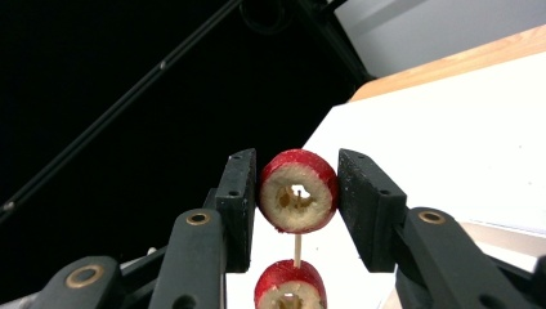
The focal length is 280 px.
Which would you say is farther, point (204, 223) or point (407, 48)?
point (407, 48)

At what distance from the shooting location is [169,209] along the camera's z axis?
1.133 metres

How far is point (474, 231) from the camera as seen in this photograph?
0.201 meters

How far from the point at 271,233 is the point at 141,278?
370 mm

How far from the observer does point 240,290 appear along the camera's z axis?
37.6cm

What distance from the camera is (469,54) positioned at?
412 millimetres

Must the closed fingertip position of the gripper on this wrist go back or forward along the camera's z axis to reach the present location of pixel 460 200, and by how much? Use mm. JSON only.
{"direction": "forward", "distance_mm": 128}

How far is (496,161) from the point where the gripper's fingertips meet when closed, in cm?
22.7

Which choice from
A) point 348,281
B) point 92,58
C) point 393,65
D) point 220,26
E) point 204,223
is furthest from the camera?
point 393,65

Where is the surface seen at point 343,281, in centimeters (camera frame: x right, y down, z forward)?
(6.8, 12.3, 26.9)

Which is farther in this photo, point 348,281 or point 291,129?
point 291,129

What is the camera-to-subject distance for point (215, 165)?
1.213 m

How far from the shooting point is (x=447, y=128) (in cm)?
31.3

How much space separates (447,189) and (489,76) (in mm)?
166

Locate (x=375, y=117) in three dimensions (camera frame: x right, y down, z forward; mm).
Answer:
(164, -58, 446)

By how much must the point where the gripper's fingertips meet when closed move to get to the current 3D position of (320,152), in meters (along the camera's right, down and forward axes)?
(0.075, -0.009, 0.385)

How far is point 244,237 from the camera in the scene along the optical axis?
75 millimetres

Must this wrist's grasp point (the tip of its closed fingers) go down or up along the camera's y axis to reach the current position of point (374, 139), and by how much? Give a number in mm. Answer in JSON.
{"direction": "up", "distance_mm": 27}

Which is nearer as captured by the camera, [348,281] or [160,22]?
[348,281]

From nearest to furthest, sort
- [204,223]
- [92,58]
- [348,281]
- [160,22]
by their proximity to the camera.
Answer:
[204,223], [348,281], [92,58], [160,22]

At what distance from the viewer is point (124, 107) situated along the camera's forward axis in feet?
3.438

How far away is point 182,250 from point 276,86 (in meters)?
1.317

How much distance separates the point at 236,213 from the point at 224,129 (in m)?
1.176

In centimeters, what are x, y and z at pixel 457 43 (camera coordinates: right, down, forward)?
(86.5, -51.8, 129.5)

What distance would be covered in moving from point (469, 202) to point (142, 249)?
3.730ft

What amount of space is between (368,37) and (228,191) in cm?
169.7

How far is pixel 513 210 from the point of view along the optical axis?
8.05 inches
